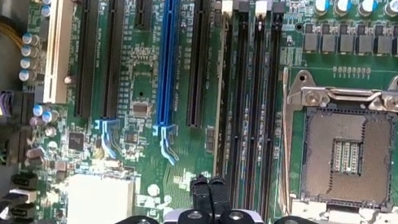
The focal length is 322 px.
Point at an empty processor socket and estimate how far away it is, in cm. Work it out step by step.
Location: (348, 149)
Edge pixels: (344, 205), (351, 112)
Span in pixels = √((351 - 344)² + (205 - 112)²) = 93 px
Real span ≈ 5.7 cm
Distance = focal length × real span / span in pixels = 322 × 5.7 / 93 = 19.7 cm
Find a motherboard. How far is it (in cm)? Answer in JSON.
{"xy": [143, 63], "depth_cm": 22.6}
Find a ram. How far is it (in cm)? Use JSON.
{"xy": [224, 96], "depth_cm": 21.0}
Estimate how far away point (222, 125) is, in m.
0.210
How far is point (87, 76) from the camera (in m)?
0.228
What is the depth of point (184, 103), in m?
0.218
